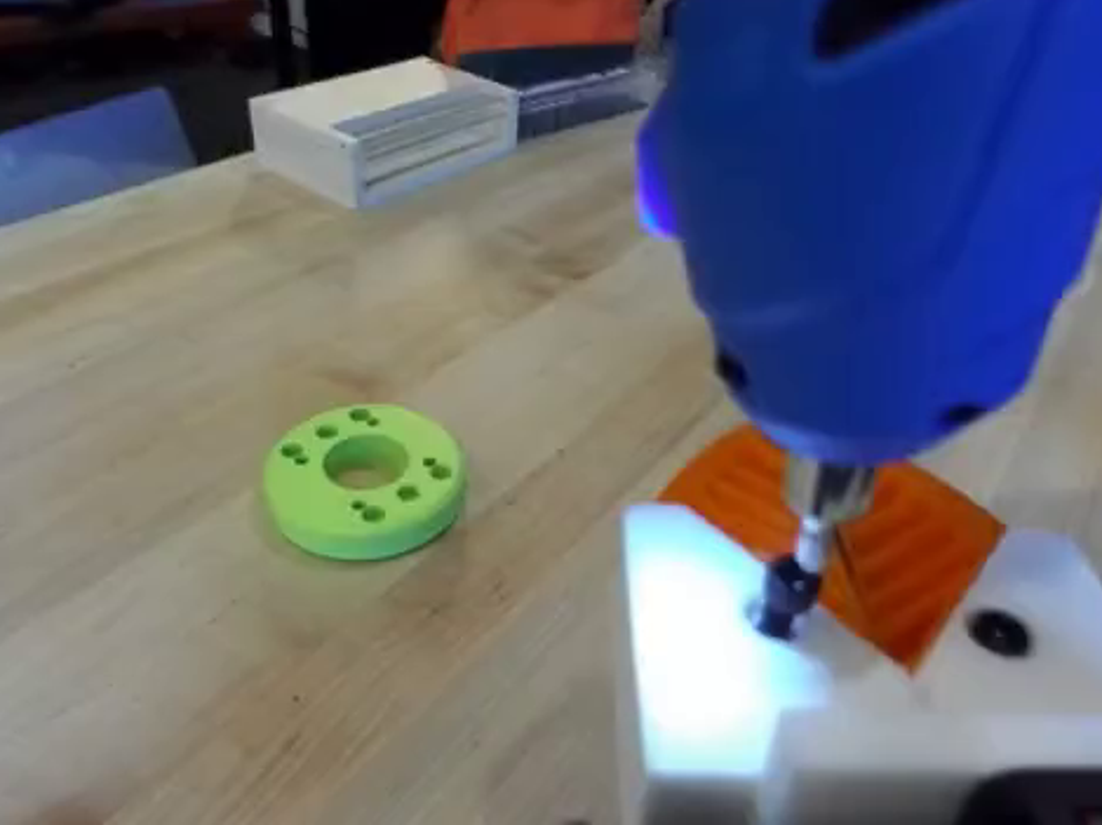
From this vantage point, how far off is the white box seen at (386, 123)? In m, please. The camera is 0.641 metres from the white box seen at (386, 123).
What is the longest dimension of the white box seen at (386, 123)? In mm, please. It measures roughly 214 millimetres.
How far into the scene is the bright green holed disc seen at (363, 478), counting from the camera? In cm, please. I'd estimate 40.2 centimetres.
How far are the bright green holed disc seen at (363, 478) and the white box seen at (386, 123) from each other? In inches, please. Approximately 13.6 inches.
